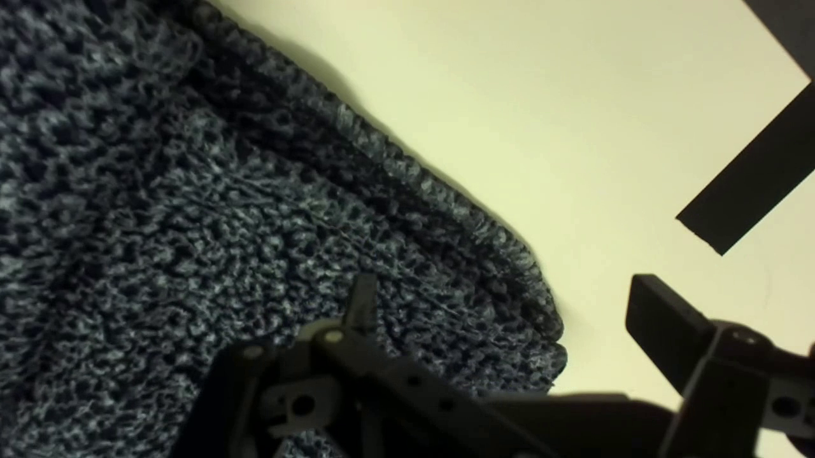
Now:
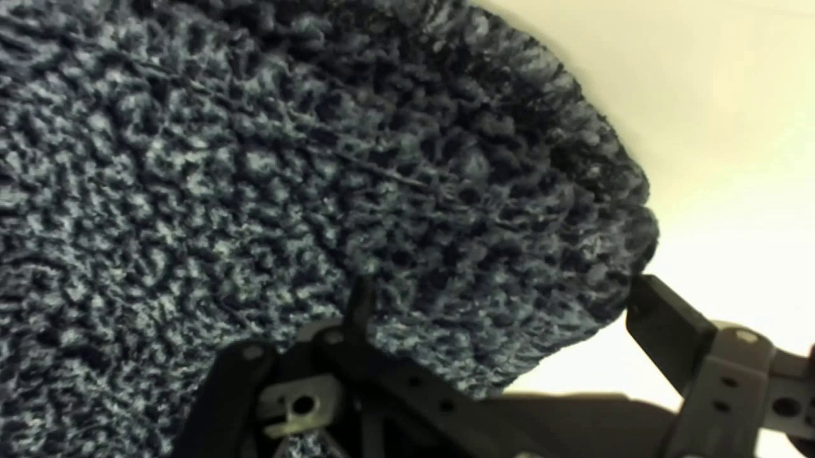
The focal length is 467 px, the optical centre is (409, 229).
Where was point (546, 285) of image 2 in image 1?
[509, 378]
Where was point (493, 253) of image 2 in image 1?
[487, 357]
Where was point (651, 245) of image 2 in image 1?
[562, 367]
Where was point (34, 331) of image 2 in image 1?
[162, 354]
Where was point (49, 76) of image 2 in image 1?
[250, 209]
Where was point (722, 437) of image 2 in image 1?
on the gripper
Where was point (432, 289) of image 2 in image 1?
[452, 372]
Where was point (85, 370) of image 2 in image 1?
[186, 385]
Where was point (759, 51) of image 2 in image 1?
[623, 273]
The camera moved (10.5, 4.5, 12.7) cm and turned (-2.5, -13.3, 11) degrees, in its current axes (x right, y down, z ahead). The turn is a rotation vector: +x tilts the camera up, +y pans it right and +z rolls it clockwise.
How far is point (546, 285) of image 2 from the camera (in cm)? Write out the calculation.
In image 1: (509, 378)
Lens distortion: small
Without the rotation = (509, 378) rotated by (2.5, 13.3, -11) degrees = (656, 334)
Disparity in x = 656 - 546 = 110 px
Pixels from centre = 656 - 409 = 247 px
Depth = (focal length × move right - pixels from centre × move ahead) / disparity = (467 × 10.5 - 247 × 12.7) / 110 = (4903.5 - 3136.9) / 110 = 1766.6 / 110 = 16.1 cm
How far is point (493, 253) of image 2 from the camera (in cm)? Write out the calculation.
In image 1: (487, 357)
Lens distortion: small
Without the rotation = (487, 357) rotated by (2.5, 13.3, -11) degrees = (626, 315)
Disparity in x = 626 - 493 = 133 px
Pixels from centre = 626 - 409 = 217 px
Depth = (focal length × move right - pixels from centre × move ahead) / disparity = (467 × 10.5 - 217 × 12.7) / 133 = (4903.5 - 2755.9) / 133 = 2147.6 / 133 = 16.1 cm
